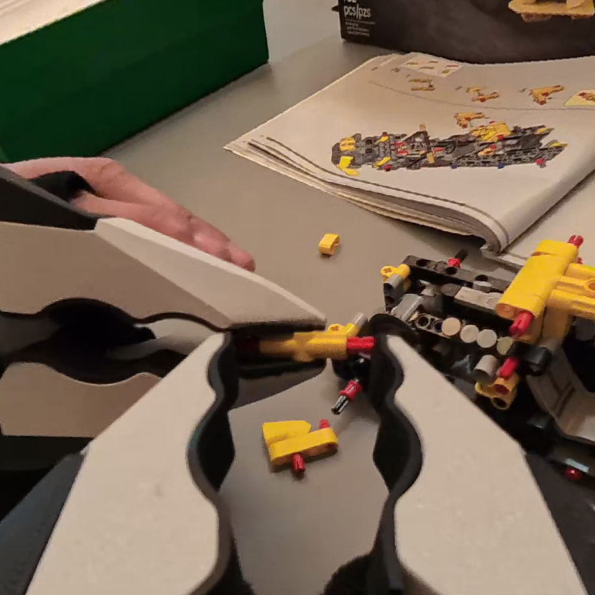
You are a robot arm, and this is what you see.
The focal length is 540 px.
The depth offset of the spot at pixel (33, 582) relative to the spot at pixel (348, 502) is -15 cm.
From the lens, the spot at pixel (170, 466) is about 9 cm away.
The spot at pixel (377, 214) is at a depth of 37 cm.
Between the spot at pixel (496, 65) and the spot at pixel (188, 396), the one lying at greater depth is the spot at pixel (496, 65).
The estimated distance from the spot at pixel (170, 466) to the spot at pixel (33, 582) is 3 cm.
